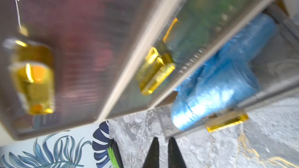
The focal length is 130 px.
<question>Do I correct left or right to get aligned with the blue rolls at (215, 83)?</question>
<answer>right</answer>
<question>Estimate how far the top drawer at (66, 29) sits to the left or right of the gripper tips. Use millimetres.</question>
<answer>left by 56 mm</answer>
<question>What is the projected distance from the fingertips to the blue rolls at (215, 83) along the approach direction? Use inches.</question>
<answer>1.8 in</answer>
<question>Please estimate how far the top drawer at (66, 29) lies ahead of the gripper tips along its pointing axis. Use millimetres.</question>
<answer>11 mm</answer>
